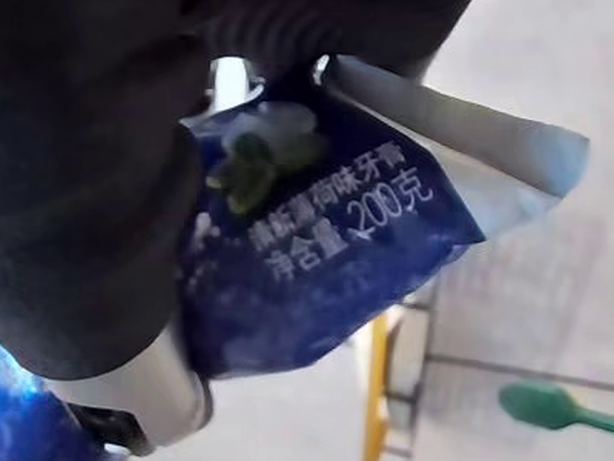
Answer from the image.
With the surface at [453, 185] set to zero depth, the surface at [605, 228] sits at 11.8 inches.
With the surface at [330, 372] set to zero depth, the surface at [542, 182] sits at -17.5 inches.
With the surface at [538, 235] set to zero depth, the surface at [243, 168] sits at -12.7 inches.
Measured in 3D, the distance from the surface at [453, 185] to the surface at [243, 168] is 1.8 inches.
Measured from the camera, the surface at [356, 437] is 22.9 inches away.
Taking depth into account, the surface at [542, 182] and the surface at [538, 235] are 13.6 inches apart.
